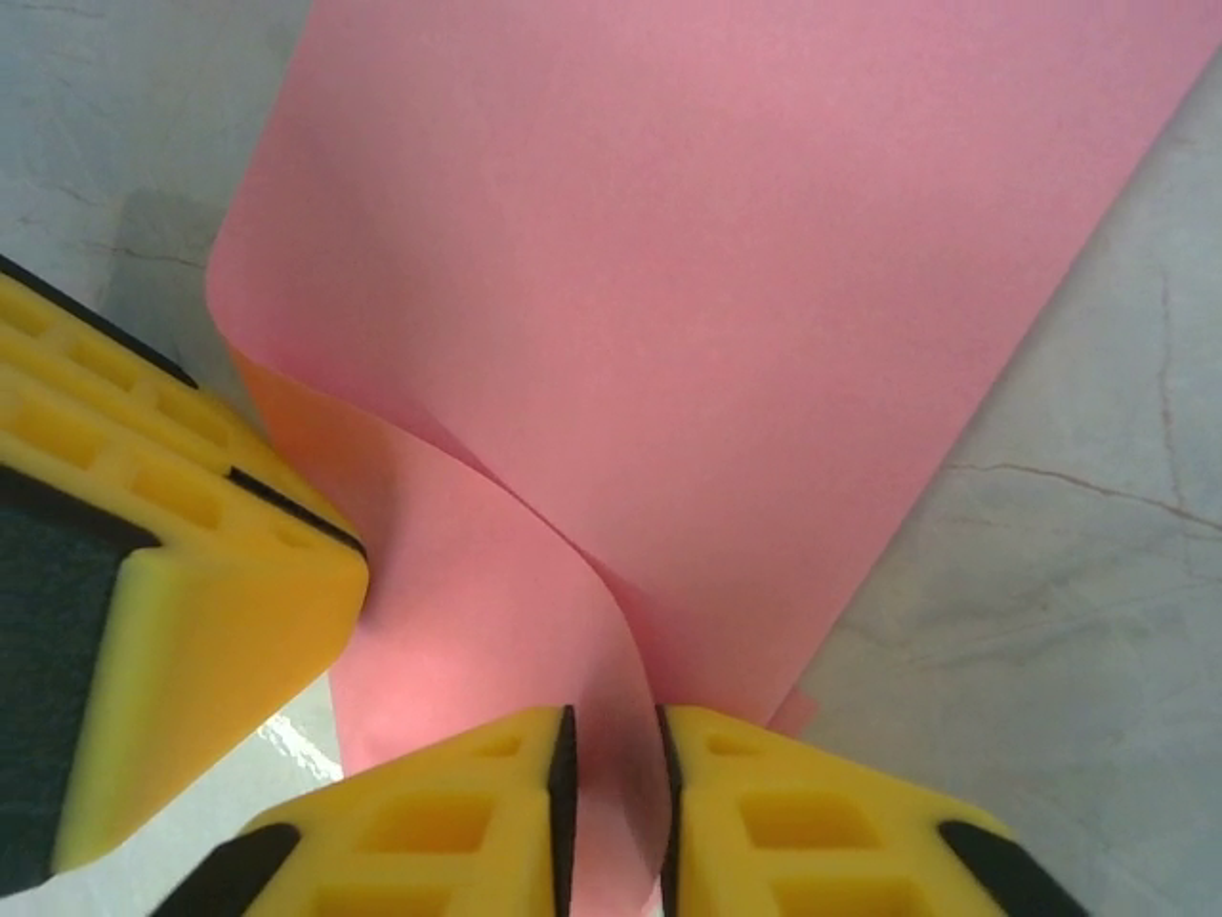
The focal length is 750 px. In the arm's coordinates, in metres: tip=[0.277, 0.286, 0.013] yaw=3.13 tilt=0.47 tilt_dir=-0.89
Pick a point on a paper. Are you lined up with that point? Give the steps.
Paper: pixel (726, 287)
Where the gripper would land: (616, 740)
Offset right in the picture ≈ 0.013 m
Offset up in the picture ≈ 0.055 m
Picture right, in the arm's axes = (cos(yaw), sin(yaw)) = (cos(3.13), sin(3.13)) = (-1.000, 0.012)
Picture up, in the arm's axes = (-sin(yaw), cos(yaw)) = (-0.012, -1.000)
Move = offset right · picture right + offset up · picture up = 0.013 · (-1.000, 0.012) + 0.055 · (-0.012, -1.000) = (-0.014, -0.055) m
Goal = tip + move = (0.277, 0.286) + (-0.014, -0.055) = (0.263, 0.231) m
Length of the move = √((-0.014)² + (-0.055)²) = 0.057 m
Lined up (within 0.02 m)? 0.057 ≥ 0.02, so no
